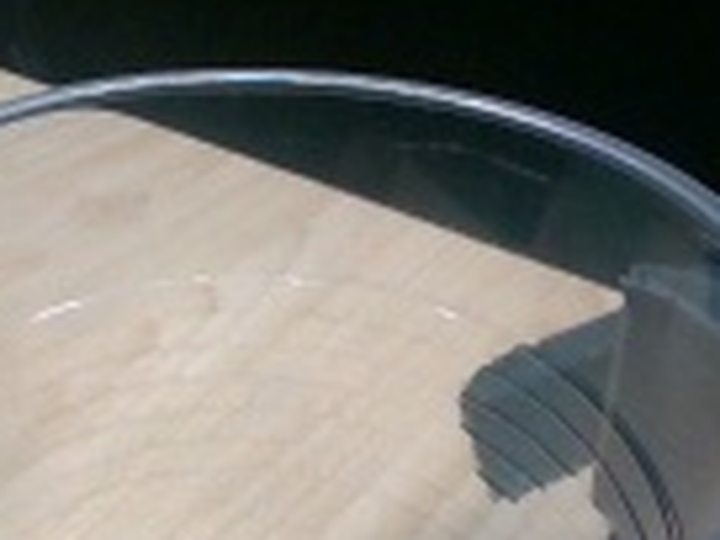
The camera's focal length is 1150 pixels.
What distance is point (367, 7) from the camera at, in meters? 0.908
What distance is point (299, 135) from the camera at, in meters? 0.129
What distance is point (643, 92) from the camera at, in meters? 0.797
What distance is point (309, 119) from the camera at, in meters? 0.128
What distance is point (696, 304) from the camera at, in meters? 0.101
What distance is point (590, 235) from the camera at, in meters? 0.116
